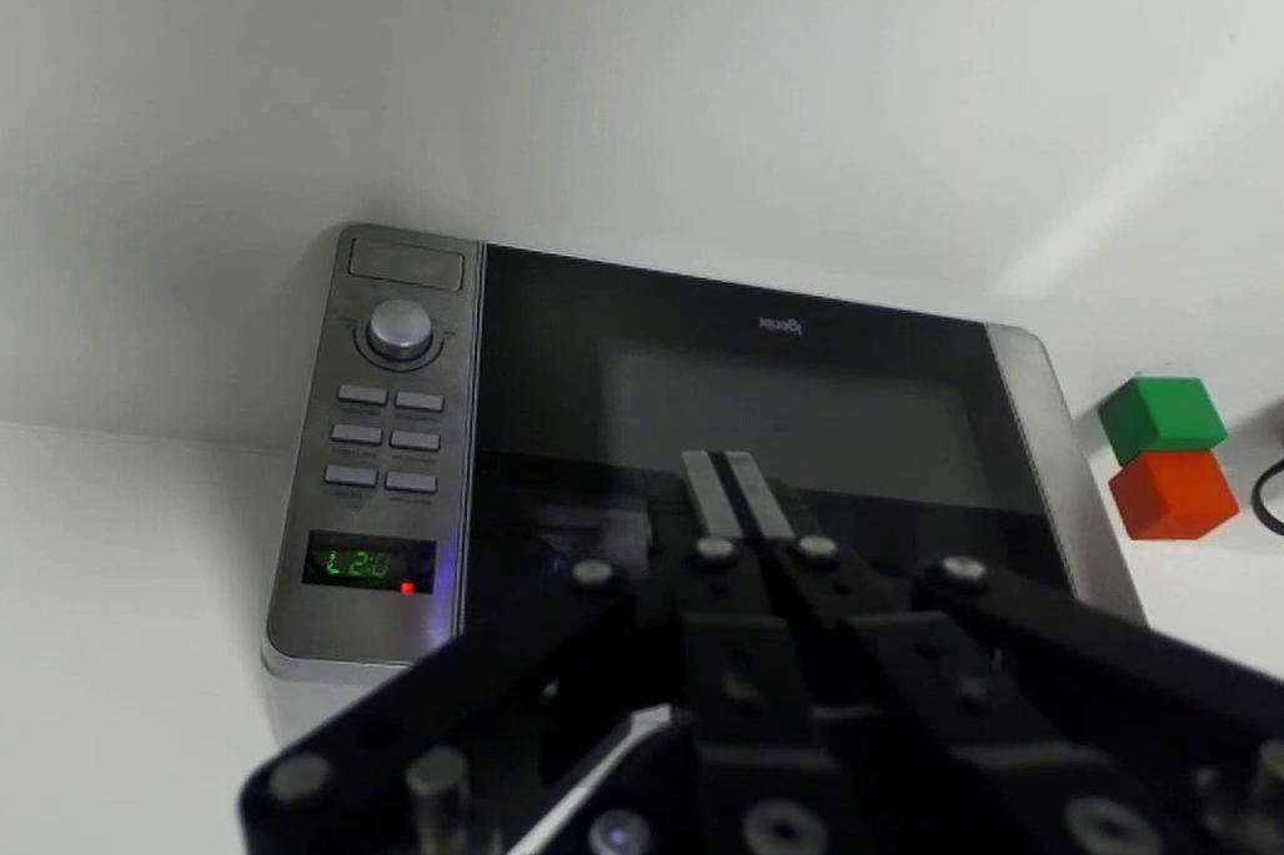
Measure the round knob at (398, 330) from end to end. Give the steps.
Actual size ~ 3.1 cm
Endpoints: (367, 330), (431, 330)
Size in the image = 431 - 367 = 64 px
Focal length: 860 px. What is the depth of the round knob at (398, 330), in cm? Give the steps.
Depth = focal length * actual size / size in the image = 860 * 3.1 / 64 = 41.7 cm
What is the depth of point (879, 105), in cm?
41.2
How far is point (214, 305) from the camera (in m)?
0.541
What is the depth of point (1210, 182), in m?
0.452
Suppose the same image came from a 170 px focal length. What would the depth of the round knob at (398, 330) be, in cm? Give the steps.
Depth = focal length * actual size / size in the image = 170 * 3.1 / 64 = 8.2 cm
